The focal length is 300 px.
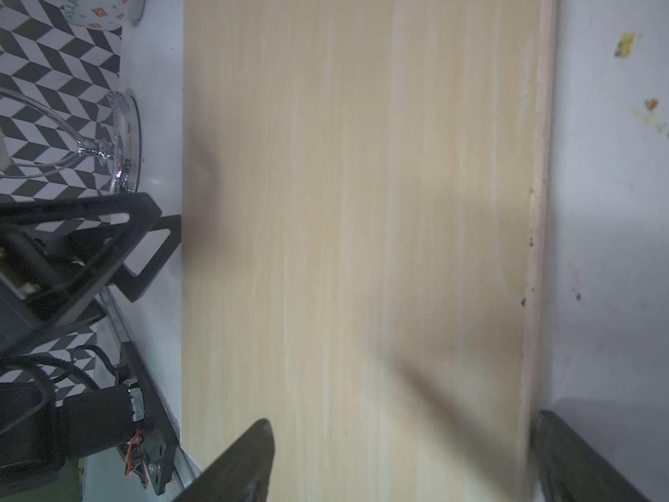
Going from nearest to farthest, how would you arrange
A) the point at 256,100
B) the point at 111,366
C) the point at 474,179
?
the point at 474,179 < the point at 256,100 < the point at 111,366

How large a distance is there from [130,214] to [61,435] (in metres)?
0.260

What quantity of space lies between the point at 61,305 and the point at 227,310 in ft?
0.276

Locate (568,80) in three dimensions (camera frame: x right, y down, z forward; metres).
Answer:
(0.072, -0.049, 0.083)

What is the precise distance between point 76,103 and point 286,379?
21.49 inches

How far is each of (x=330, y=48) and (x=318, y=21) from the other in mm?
21

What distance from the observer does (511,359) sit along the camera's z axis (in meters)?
0.086

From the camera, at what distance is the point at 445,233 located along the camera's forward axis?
0.104 meters

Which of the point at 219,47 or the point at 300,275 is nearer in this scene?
the point at 300,275

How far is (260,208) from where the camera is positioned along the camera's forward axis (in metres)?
0.197

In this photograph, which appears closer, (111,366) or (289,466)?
(289,466)

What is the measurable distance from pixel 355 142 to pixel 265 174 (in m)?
0.077

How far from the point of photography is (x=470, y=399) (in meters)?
0.095

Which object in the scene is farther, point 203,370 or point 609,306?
point 203,370

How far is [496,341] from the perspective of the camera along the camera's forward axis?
90 millimetres

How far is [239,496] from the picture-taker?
7.2 centimetres

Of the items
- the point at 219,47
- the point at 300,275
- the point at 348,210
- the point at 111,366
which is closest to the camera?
the point at 348,210

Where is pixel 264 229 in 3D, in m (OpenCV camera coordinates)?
(-0.042, -0.012, 0.194)

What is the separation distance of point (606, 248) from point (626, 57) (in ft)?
0.166

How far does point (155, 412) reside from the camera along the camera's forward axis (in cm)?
32.3

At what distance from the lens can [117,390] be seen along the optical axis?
36.4 cm

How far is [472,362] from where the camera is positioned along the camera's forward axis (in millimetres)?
95

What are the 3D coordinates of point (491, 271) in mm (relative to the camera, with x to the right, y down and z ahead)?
(53, 6, 91)
